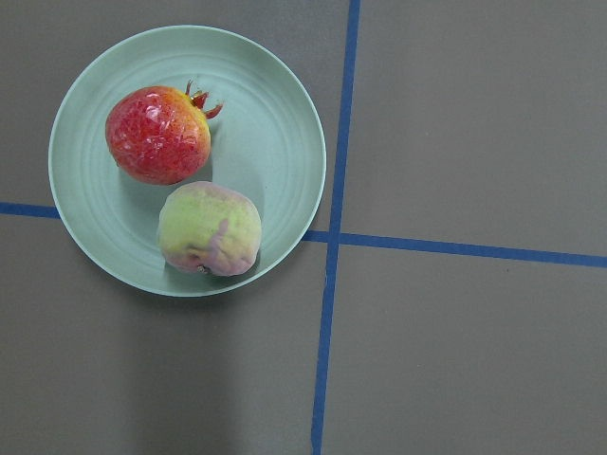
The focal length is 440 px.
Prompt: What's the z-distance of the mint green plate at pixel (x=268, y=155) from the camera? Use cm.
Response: 38.9

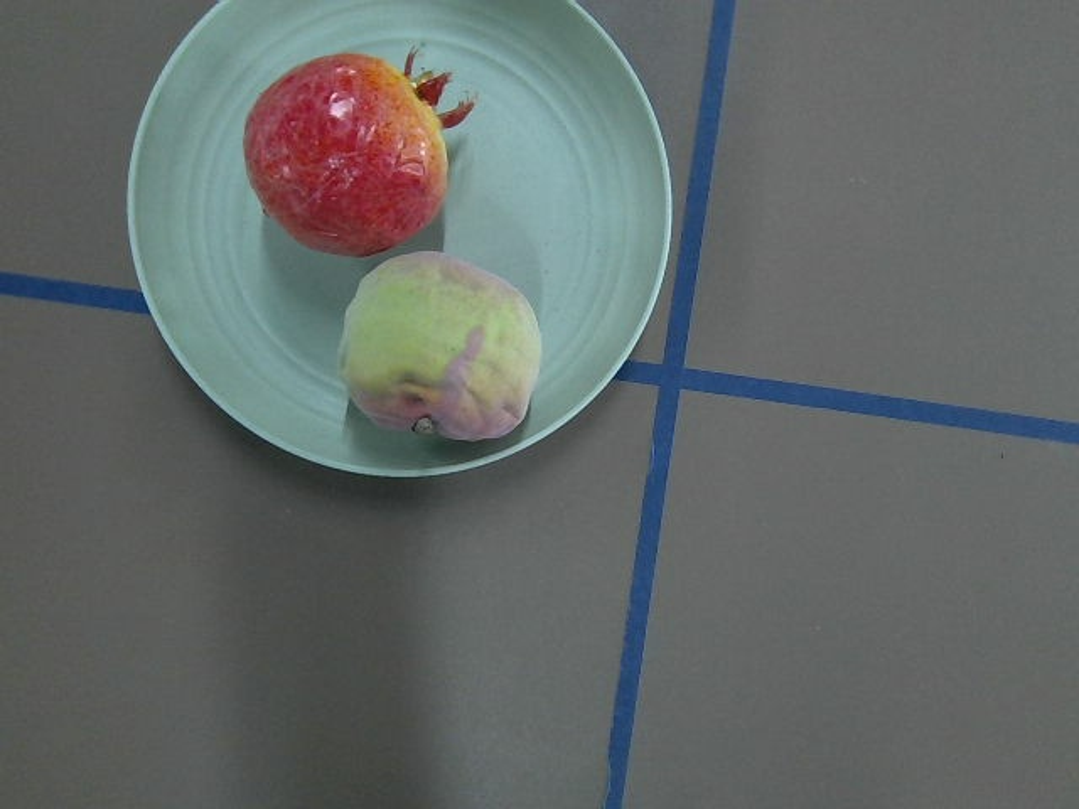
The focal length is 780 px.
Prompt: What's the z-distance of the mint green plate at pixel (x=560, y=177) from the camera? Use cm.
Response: 35.2

